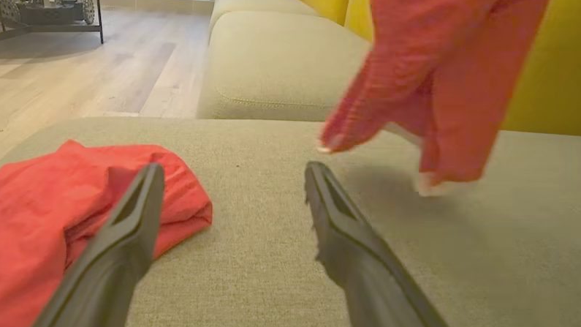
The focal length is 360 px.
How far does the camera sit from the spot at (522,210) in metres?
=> 0.398 m
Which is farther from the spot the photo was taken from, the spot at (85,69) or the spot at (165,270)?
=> The spot at (85,69)
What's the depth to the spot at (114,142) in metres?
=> 0.411 m
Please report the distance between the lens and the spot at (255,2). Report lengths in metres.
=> 1.710 m
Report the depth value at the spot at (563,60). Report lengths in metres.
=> 0.672 m
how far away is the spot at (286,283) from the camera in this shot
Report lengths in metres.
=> 0.277 m
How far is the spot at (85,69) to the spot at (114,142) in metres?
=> 1.391 m
